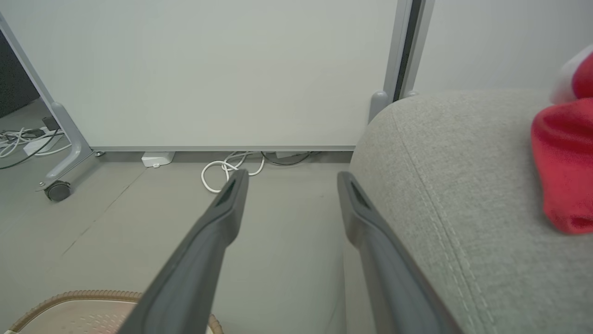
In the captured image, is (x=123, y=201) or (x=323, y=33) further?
(x=123, y=201)

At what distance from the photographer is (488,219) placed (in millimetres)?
124

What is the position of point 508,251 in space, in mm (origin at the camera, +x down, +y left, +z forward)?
(43, -108, 108)

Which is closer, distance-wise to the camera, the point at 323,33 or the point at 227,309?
the point at 227,309

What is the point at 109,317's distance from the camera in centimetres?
31.3

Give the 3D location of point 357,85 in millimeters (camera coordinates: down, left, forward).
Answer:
(-200, -158, 560)

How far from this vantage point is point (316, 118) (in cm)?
62.4

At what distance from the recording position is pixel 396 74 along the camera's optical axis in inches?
21.20

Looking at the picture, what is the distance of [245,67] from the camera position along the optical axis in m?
0.555

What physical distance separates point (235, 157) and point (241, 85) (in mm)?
274

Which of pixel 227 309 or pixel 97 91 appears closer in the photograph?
pixel 227 309

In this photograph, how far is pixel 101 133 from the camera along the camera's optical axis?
0.722 metres

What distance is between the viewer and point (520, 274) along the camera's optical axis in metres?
0.099

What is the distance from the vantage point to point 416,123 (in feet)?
0.745

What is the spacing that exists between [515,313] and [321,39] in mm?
540

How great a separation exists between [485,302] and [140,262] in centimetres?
60.6

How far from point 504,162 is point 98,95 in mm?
885

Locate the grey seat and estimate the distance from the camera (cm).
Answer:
(463, 163), 16.3 cm
